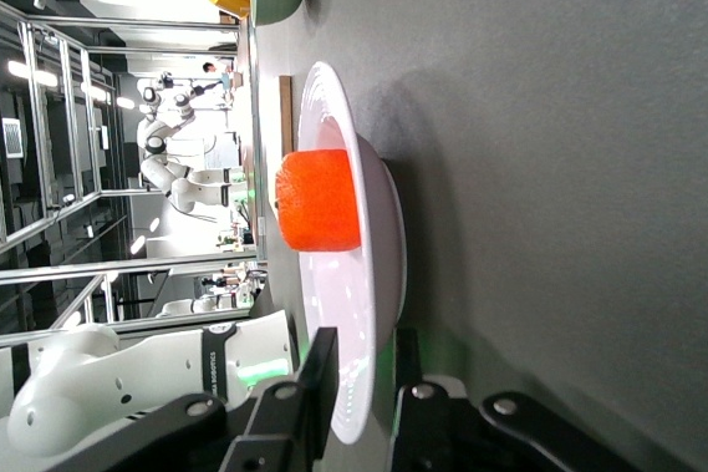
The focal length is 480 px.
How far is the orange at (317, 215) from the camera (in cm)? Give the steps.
Actual size ≈ 6.0 cm
Endpoints: (311, 149), (321, 252)
Size in the image = √((321 - 311)² + (252 - 149)²) = 103 px
Distance from the camera = focal length · actual size / size in the image = 480 · 6.0 / 103 = 28.0 cm
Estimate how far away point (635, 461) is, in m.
0.11
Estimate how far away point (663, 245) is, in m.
0.10
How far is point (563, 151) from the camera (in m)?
0.13
